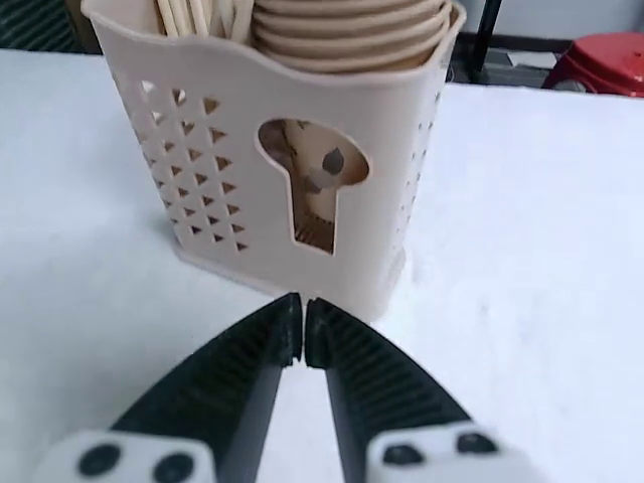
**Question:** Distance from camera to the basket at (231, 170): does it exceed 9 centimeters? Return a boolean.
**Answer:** true

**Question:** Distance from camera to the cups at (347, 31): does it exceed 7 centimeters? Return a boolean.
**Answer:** true

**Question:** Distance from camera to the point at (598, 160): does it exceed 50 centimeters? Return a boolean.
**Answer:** false

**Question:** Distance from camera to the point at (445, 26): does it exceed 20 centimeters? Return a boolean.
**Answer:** false

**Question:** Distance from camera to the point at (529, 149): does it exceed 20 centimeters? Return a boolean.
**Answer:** true

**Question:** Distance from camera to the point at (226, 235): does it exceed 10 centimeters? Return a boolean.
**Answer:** true

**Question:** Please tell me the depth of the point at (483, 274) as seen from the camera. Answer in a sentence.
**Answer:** The point at (483, 274) appears at a camera distance of 28.8 centimeters.

